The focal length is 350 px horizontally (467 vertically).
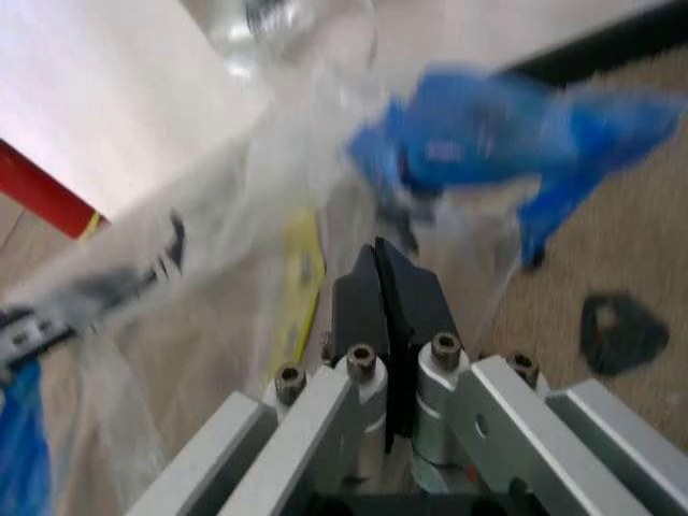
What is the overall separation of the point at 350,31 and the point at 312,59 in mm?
64

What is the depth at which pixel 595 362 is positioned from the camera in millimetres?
326

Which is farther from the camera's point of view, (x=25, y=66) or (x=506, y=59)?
(x=25, y=66)

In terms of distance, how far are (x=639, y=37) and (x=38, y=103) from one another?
3.022ft

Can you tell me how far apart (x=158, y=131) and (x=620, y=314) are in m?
0.696

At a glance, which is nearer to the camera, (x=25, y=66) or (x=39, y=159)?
(x=25, y=66)

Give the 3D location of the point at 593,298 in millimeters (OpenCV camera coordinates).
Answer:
(255, 26, 344)

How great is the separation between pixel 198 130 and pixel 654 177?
0.627m

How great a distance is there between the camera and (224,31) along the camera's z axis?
43.3 centimetres

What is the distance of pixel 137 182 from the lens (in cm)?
74.8

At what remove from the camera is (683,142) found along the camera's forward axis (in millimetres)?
344

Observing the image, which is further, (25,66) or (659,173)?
(25,66)

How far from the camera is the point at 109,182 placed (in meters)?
0.774

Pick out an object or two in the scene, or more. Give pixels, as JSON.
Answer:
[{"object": "blue handle", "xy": [484, 139]}]

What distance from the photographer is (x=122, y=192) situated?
2.593 feet

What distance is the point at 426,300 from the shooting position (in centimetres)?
10.4

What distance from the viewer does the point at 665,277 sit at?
31.6 cm

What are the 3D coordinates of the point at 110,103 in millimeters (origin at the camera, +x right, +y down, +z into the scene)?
(-399, -208, 601)
